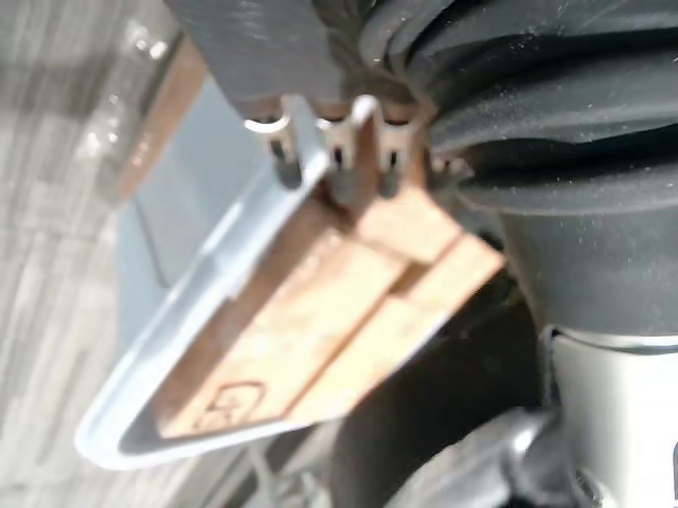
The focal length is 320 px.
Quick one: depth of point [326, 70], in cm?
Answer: roughly 8.3 centimeters
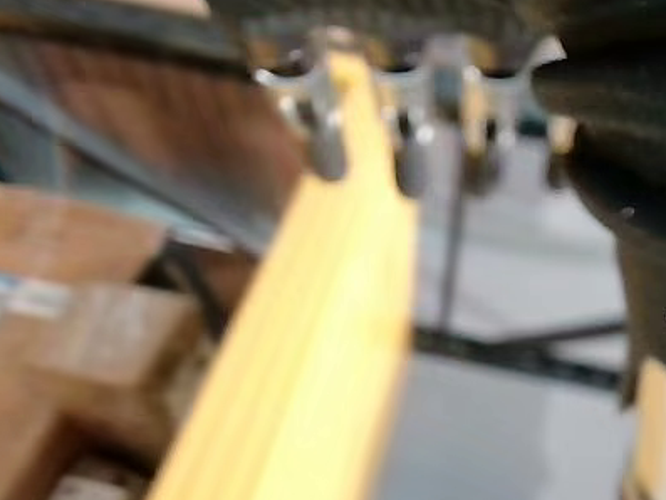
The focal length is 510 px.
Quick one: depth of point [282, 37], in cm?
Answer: roughly 9.3 centimeters
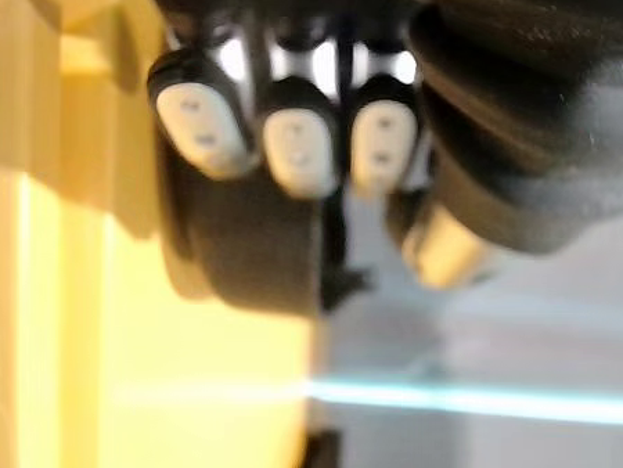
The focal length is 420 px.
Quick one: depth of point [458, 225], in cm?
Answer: roughly 8.1 centimeters
